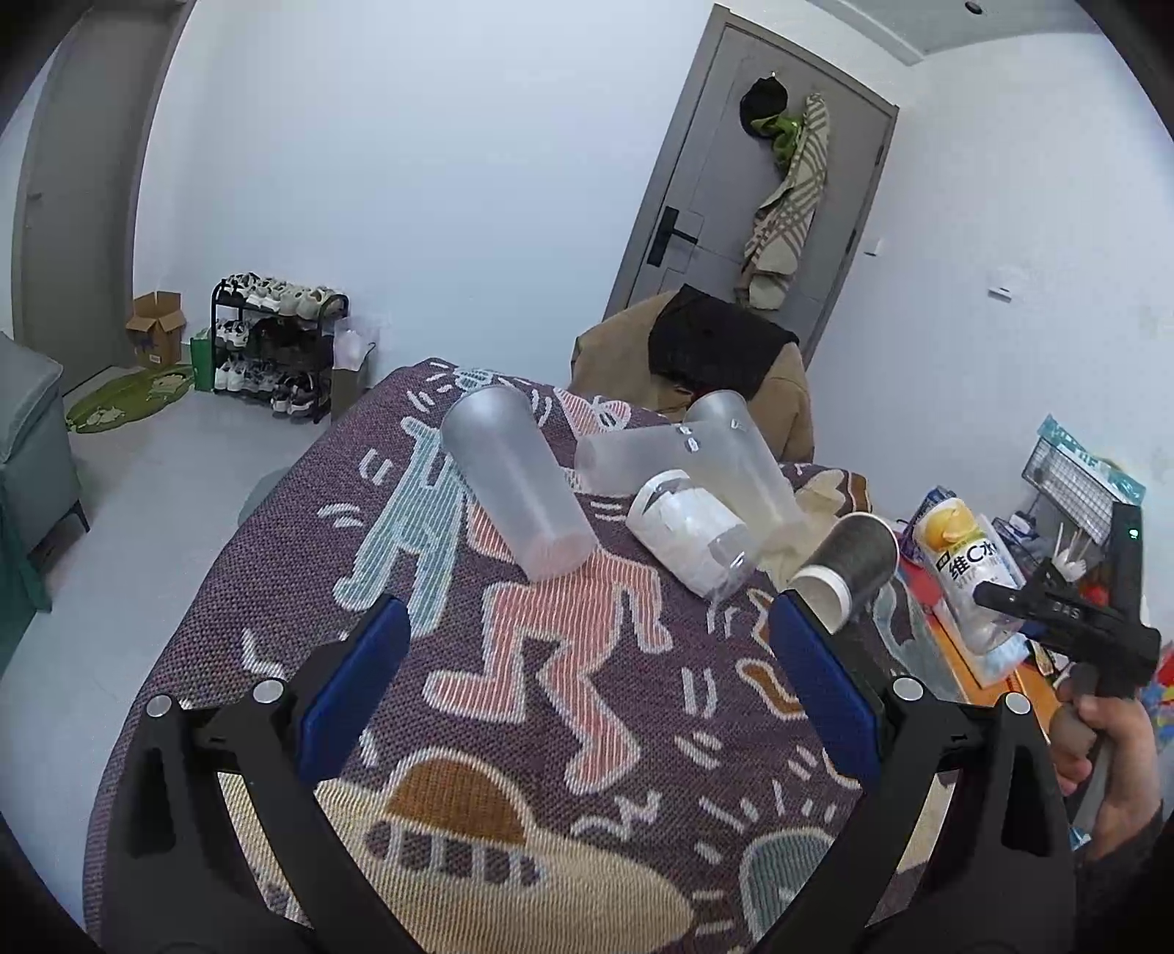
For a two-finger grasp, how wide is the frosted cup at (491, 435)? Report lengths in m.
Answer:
around 0.069m
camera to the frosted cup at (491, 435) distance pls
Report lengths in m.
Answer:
around 0.348m
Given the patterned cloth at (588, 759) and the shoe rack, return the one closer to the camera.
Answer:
the patterned cloth
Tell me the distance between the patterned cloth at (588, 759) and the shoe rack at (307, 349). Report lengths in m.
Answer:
around 1.873m
